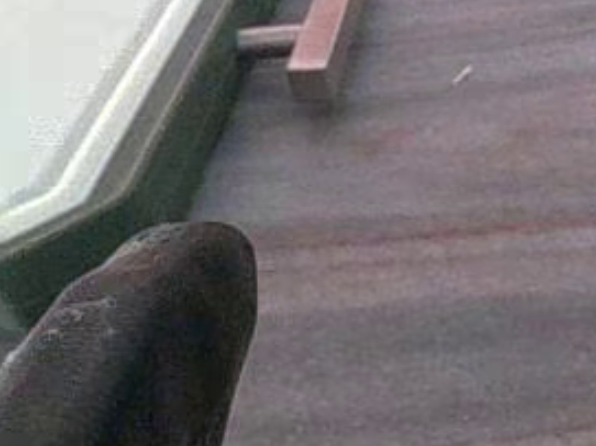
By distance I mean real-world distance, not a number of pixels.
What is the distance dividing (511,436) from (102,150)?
0.107 metres

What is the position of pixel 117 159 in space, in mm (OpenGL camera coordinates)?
(-38, 14, -203)

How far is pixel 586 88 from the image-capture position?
22.6 centimetres

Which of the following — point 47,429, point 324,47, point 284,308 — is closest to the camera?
point 47,429

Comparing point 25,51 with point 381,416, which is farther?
point 25,51

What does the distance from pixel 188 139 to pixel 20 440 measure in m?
0.165

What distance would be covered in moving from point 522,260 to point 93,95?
109mm

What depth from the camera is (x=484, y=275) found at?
0.598ft

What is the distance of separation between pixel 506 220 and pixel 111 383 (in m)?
0.138

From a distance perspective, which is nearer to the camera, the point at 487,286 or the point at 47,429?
the point at 47,429

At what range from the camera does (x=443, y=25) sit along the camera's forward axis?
264 mm

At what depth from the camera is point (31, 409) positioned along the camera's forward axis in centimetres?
6.7

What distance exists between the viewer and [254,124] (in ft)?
0.792

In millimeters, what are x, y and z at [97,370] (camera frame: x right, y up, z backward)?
(-14, -11, -70)

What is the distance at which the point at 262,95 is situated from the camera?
0.823 ft

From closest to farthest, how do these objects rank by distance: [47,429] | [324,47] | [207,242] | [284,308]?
[47,429] < [207,242] < [284,308] < [324,47]

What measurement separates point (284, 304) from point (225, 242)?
9.1cm

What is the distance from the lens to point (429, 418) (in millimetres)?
159

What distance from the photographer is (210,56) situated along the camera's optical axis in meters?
0.243

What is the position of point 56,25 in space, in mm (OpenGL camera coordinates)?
(-64, 53, -257)

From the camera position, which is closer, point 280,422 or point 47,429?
point 47,429

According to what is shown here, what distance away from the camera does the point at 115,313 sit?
77mm

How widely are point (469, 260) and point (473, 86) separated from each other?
67 millimetres
